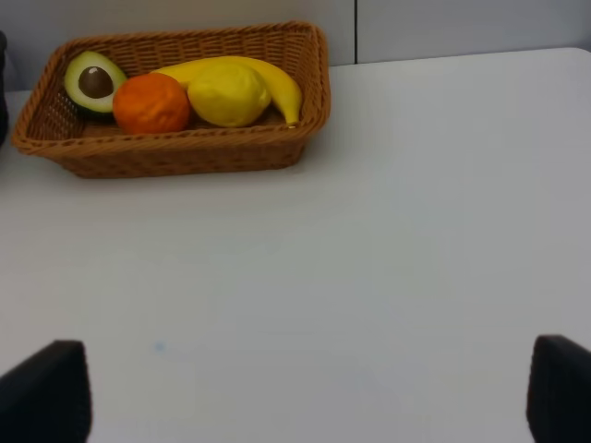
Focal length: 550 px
### Is the fruit basket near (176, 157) further left than the gripper is? True or false?
true

### How far ahead of the fingertips is the fruit basket, measured along the gripper's pointing direction? Use a full sentence.
The gripper's remaining advance to be level with the fruit basket is 0.409 metres.

